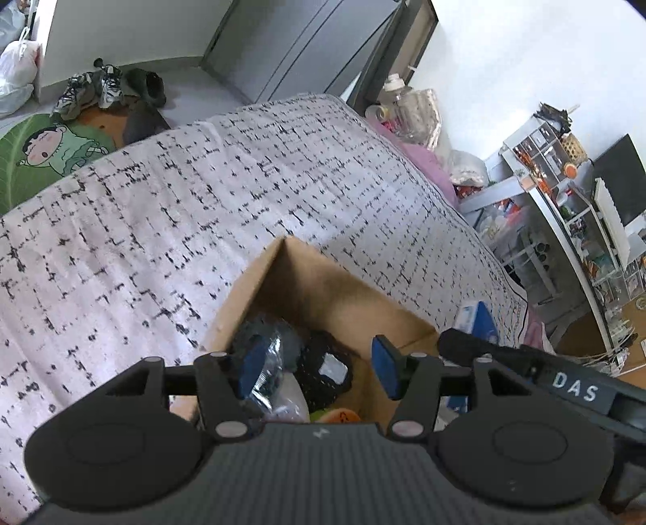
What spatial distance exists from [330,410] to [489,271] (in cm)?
57.1

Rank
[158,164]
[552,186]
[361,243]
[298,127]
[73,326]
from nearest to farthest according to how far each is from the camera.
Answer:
[73,326]
[158,164]
[361,243]
[298,127]
[552,186]

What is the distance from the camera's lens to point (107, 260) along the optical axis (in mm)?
203

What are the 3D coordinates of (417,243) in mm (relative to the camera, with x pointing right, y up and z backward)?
(169, 45, -501)

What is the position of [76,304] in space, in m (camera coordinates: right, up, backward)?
(-0.186, -0.027, -0.172)

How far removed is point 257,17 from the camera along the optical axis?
101.8 cm

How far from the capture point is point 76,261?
0.18 m

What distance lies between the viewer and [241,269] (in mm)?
284

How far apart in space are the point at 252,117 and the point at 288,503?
1.533ft

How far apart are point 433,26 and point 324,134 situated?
0.83 meters

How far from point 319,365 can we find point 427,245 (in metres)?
0.36

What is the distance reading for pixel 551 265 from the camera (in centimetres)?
98.3

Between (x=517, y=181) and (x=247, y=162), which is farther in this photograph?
(x=517, y=181)

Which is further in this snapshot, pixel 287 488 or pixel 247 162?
pixel 247 162

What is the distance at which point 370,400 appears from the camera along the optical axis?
260mm

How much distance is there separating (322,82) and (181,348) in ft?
4.12

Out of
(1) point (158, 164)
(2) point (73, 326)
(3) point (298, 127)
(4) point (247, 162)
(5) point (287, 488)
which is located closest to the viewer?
(5) point (287, 488)

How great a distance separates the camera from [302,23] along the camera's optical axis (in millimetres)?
981

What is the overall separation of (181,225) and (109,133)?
0.84 metres

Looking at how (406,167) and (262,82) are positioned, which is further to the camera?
(262,82)

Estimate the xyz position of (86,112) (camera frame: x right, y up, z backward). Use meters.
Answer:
(-0.838, 0.561, -0.716)

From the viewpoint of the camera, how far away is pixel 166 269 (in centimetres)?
23.7

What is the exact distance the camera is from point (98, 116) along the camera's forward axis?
2.429 feet
